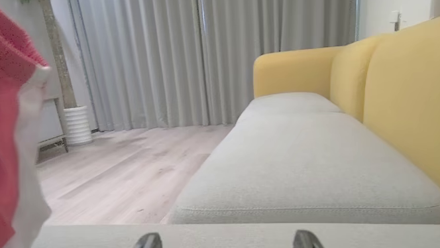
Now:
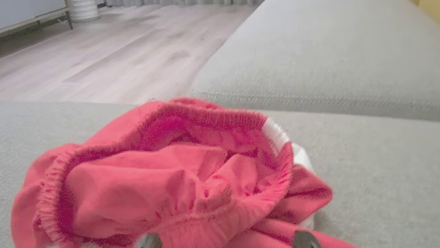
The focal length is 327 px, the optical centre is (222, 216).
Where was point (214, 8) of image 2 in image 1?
[194, 129]
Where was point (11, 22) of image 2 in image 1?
hidden
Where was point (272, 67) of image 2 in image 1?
[242, 185]
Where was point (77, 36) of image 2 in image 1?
[72, 157]
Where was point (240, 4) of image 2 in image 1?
[217, 124]
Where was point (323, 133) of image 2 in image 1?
[281, 242]
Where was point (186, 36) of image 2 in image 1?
[170, 153]
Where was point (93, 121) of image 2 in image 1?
[91, 243]
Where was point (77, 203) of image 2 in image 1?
out of view
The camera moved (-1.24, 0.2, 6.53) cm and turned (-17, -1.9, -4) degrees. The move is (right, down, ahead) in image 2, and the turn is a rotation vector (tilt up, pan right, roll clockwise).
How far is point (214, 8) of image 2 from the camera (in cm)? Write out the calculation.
In image 1: (194, 129)
Lens distortion: small
Corrected for the turn = (194, 129) rotated by (17, 1.9, 4) degrees = (213, 11)
Shift in y = 11 - 8 = 3 px, too small to triangulate
Depth by eye ≈ 317.2 cm
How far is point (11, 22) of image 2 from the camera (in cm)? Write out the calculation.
In image 1: hidden, so can't triangulate
Depth by eye ≈ 213.0 cm
